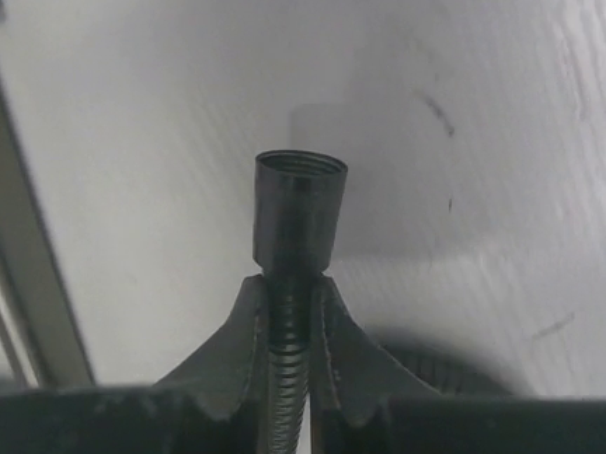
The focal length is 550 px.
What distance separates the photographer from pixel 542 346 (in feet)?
0.506

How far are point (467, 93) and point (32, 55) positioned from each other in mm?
123

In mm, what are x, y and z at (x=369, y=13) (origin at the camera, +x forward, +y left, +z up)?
(127, -16, 50)

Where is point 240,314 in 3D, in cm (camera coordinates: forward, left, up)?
(11.2, 1.3, -1.8)

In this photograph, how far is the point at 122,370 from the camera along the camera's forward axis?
8.38 inches

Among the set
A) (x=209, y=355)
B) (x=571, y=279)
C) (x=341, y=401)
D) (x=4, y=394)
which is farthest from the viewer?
(x=571, y=279)

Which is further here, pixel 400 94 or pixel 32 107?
pixel 32 107

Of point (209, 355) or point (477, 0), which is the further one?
point (477, 0)

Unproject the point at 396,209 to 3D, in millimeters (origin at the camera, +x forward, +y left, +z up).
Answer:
(148, -25, 5)

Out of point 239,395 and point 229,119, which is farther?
point 229,119

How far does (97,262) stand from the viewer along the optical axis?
0.623ft

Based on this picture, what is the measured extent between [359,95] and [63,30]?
0.086 metres

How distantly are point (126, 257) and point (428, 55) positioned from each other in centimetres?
11.7

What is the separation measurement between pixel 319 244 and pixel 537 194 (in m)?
0.056

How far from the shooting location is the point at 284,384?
5.68 inches

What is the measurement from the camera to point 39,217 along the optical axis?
18.5 cm

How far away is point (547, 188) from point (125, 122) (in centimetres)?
11.7

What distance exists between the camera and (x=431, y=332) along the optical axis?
162 millimetres

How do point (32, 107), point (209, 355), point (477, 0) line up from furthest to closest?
point (32, 107) → point (477, 0) → point (209, 355)

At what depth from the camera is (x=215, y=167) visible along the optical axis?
0.158 m

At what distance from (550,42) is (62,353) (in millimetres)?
184

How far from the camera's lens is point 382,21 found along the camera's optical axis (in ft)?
0.417

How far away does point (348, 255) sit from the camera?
15.9 centimetres
